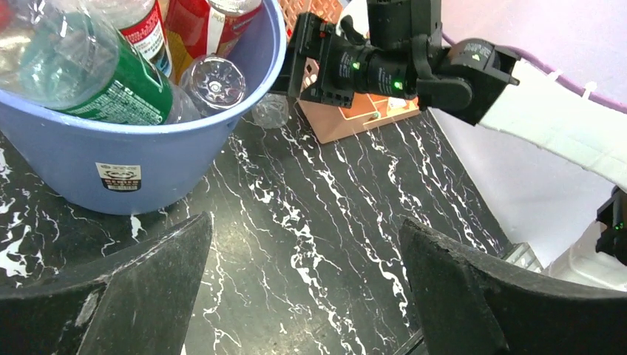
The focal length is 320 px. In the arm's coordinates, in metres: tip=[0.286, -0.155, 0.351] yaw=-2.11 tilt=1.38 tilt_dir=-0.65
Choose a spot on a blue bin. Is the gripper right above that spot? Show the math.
Blue bin: pixel (63, 143)
Going straight down, the gripper lands at: (188, 298)
Gap right in the image ≈ -0.126 m
Gap up in the image ≈ 0.065 m
Image right, in the arm's axes = (cos(yaw), sin(yaw)) = (cos(-2.11), sin(-2.11)) = (-0.513, -0.858)
Image up, in the arm's axes = (-sin(yaw), cos(yaw)) = (0.858, -0.513)
Move = gap right · image right + gap up · image up = -0.126 · (-0.513, -0.858) + 0.065 · (0.858, -0.513) = (0.120, 0.075) m
Goal = tip + move = (0.286, -0.155) + (0.120, 0.075) = (0.406, -0.080) m
Length of the move = √(0.120² + 0.075²) = 0.142 m
Lined up (within 0.02 m)? 0.142 ≥ 0.02, so no
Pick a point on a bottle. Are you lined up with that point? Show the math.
Bottle: pixel (75, 69)
Going straight down, the gripper lands at: (188, 298)
Gap right in the image ≈ -0.115 m
Gap up in the image ≈ 0.074 m
Image right, in the arm's axes = (cos(yaw), sin(yaw)) = (cos(-2.11), sin(-2.11)) = (-0.513, -0.858)
Image up, in the arm's axes = (-sin(yaw), cos(yaw)) = (0.858, -0.513)
Move = gap right · image right + gap up · image up = -0.115 · (-0.513, -0.858) + 0.074 · (0.858, -0.513) = (0.122, 0.061) m
Goal = tip + move = (0.286, -0.155) + (0.122, 0.061) = (0.408, -0.094) m
Length of the move = √(0.122² + 0.061²) = 0.136 m
Lined up (within 0.02 m)? 0.136 ≥ 0.02, so no
